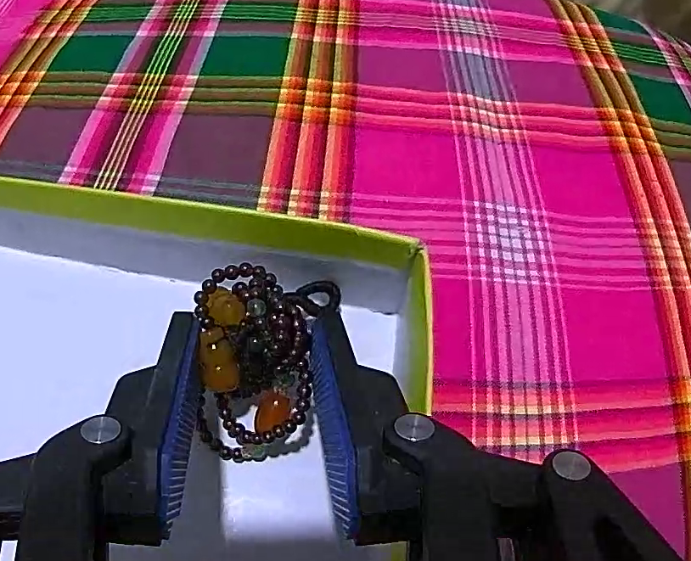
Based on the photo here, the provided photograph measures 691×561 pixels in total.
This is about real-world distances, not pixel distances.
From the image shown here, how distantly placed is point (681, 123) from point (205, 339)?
0.771 ft

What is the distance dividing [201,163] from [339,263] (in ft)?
0.246

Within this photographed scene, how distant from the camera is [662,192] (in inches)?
7.29

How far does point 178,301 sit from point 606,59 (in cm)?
23.3

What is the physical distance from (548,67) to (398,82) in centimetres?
7.9

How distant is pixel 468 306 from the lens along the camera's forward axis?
15.5cm

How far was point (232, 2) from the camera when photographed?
23.1 cm

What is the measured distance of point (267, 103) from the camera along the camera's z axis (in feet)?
0.637

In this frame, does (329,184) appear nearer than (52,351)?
No

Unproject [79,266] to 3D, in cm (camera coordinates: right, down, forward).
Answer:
(-8.1, -0.3, 14.6)

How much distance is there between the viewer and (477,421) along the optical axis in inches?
5.42

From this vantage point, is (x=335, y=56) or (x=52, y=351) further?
(x=335, y=56)

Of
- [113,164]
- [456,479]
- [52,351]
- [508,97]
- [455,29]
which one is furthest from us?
[455,29]

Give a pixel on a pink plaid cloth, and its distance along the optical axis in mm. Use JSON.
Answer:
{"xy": [553, 172], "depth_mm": 187}

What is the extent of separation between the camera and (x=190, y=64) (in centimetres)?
20.5

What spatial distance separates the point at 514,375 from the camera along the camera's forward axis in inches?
5.70

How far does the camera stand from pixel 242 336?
0.117 m

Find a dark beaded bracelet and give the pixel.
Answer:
[255, 359]

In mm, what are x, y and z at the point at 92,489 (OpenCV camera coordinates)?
(-33, 30, 62)
